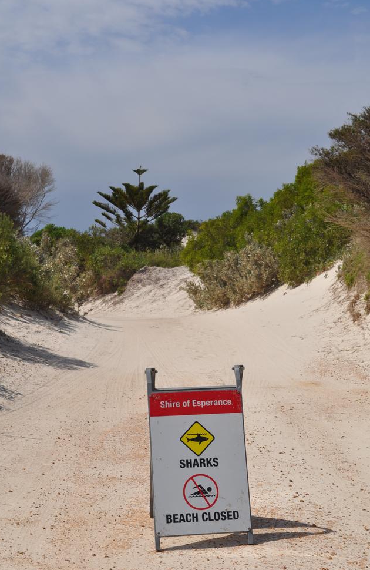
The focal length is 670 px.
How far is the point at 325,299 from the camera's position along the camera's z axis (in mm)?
20104

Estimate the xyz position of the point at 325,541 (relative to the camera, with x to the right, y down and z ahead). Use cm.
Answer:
(103, 189, 491)

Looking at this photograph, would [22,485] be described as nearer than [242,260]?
Yes

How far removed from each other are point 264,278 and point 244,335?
26.0 ft

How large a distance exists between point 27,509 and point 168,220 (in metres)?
54.3

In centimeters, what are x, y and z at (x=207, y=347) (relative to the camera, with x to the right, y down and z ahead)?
(58, 166, 1768)

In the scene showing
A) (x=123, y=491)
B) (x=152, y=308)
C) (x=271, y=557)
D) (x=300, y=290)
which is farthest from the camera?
(x=152, y=308)

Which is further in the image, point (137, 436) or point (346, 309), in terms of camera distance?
point (346, 309)

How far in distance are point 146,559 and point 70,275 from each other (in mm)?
22783

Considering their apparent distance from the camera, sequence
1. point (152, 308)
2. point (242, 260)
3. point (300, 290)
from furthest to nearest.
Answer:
point (152, 308), point (242, 260), point (300, 290)

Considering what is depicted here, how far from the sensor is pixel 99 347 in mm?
17651

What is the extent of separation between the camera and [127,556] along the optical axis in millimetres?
4757

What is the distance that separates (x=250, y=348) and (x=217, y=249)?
63.0 ft

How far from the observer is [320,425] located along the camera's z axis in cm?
935

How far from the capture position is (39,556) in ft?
15.4

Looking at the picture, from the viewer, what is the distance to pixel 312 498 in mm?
6088

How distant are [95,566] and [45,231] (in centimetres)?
5224

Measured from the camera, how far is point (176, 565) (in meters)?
4.56

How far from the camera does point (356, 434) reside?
8.79 meters

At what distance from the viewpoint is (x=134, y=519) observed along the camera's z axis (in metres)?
5.66

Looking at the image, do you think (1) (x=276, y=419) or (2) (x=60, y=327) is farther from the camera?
(2) (x=60, y=327)

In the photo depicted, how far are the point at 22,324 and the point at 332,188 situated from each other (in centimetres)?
971

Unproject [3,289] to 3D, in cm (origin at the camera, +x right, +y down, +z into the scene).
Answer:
(-418, 12, 1539)
